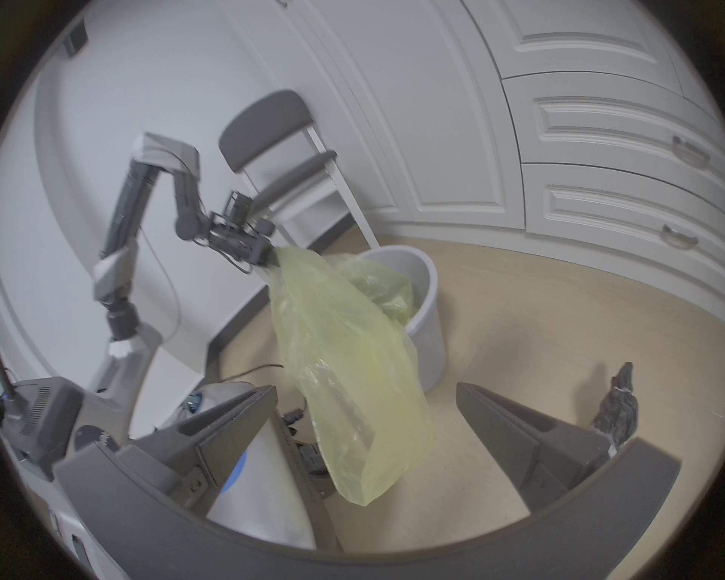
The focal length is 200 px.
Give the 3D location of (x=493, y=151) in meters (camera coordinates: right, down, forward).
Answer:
(0.298, -0.317, 0.334)

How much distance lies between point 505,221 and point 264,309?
113.7cm

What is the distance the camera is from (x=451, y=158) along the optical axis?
425 mm

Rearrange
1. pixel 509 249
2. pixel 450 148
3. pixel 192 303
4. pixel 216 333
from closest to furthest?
pixel 450 148 < pixel 509 249 < pixel 192 303 < pixel 216 333

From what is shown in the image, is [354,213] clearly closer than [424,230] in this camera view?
Yes

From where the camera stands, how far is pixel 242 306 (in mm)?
973

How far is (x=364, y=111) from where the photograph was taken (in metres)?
0.468

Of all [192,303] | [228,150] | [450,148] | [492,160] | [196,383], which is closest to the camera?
[492,160]

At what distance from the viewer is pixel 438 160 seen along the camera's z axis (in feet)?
1.494

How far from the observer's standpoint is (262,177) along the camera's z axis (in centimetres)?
86.7

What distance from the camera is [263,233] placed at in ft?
1.156

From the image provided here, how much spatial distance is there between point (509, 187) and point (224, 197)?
113.4 centimetres

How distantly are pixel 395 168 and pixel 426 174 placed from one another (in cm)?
11.7

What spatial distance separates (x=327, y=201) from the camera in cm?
110.3

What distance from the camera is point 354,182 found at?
77.5cm

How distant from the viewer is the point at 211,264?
0.829 metres

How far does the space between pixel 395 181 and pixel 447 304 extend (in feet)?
1.473

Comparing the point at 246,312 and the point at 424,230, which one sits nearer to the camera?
the point at 424,230

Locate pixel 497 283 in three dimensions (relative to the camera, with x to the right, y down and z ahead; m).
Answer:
(0.356, -0.020, 0.456)

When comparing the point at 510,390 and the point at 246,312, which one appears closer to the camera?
the point at 510,390

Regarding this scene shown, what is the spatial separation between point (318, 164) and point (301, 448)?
1.855 ft

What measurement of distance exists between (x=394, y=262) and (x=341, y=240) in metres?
0.845

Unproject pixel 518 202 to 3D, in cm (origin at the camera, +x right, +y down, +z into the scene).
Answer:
(38.4, -21.7, 37.9)
